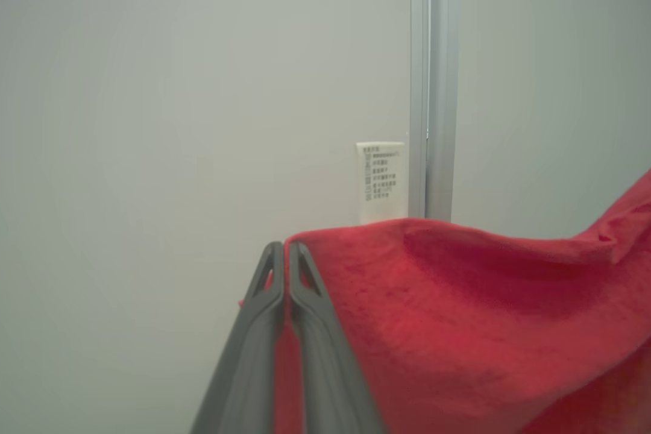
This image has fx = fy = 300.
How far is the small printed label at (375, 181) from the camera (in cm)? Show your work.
True size ≈ 7.5 cm
Edge pixels: (358, 183), (407, 180)
Apparent size = √((407 − 358)² + (183 − 180)²) = 49 px
Depth = focal length × true size ÷ apparent size = 300 × 7.5 ÷ 49 = 45.9 cm
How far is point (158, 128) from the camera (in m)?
0.378
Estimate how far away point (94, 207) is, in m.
0.381
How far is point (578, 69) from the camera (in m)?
0.439
